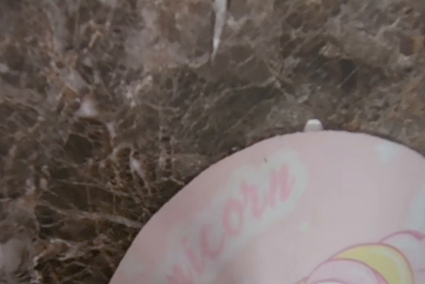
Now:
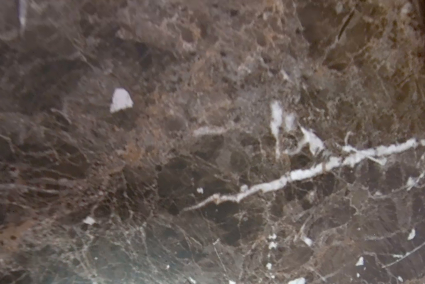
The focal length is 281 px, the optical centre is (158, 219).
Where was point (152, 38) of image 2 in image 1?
[362, 52]
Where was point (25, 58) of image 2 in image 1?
[212, 89]
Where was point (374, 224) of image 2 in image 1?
out of view
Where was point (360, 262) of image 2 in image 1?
out of view
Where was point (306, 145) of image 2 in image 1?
out of view
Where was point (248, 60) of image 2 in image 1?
out of view
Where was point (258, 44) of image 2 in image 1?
out of view
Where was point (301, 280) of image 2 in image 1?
out of view
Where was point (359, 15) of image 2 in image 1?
out of view
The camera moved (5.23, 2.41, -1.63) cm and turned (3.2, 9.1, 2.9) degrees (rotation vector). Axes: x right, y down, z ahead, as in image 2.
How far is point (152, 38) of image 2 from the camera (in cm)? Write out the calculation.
Match in image 1: (362, 52)
Lens distortion: small, but non-square pixels can throw off triangulation
Estimated depth: about 12.2 cm
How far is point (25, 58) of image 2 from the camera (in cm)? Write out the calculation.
Match in image 1: (212, 89)
Lens distortion: small, but non-square pixels can throw off triangulation
Estimated depth: about 10.8 cm
